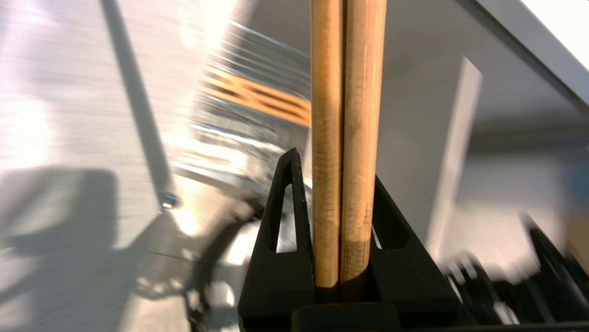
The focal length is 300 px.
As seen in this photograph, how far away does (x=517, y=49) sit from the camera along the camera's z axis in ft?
1.524

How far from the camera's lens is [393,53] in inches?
22.52
